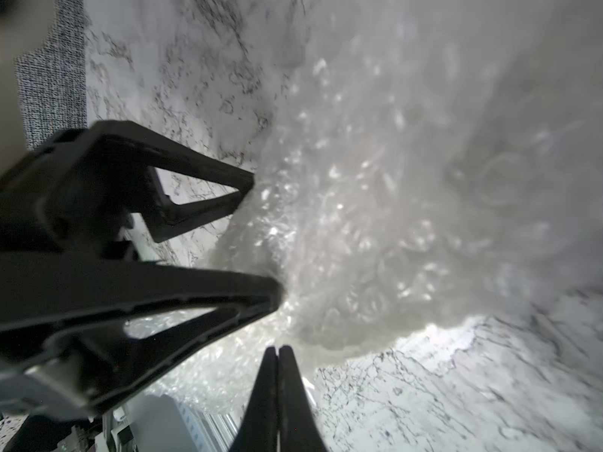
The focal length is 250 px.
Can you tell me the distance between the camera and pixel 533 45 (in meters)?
0.090

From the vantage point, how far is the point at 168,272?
0.076m

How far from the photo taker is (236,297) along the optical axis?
0.088 m

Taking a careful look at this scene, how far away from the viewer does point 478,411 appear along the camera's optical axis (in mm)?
120

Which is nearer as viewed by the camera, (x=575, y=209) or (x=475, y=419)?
(x=575, y=209)

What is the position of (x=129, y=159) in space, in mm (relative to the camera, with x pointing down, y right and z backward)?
(-31, -86, -119)

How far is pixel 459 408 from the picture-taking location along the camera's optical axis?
12.4cm

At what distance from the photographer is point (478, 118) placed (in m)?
0.100

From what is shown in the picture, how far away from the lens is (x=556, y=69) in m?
0.088

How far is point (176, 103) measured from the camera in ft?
0.746

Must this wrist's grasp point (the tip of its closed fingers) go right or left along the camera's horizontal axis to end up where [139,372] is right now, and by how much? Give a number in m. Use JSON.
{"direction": "left", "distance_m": 0.051}

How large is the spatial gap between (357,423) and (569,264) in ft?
0.438

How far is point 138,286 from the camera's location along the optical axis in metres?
0.069

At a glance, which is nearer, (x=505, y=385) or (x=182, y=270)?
(x=182, y=270)

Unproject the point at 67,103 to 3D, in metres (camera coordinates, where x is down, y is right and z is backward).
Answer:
(-0.210, -0.430, -0.422)

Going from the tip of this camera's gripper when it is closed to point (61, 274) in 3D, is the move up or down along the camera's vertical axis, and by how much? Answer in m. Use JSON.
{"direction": "up", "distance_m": 0.036}

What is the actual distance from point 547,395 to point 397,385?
5.8cm

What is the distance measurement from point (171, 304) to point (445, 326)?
115mm

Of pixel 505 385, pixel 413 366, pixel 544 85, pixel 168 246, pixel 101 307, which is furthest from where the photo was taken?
pixel 168 246

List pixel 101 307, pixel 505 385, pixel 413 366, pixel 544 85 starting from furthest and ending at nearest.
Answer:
pixel 413 366
pixel 505 385
pixel 544 85
pixel 101 307

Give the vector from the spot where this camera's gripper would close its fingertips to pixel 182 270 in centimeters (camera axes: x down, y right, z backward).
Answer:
(-3.5, -3.0, 1.7)

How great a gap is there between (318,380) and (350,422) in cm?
2.8

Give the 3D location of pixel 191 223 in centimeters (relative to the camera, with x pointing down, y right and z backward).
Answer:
(-0.1, -6.7, -14.7)

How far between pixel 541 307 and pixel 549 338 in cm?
1.0

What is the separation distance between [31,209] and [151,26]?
246mm

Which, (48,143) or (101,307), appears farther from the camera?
(48,143)

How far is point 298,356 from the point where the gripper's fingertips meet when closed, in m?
0.029
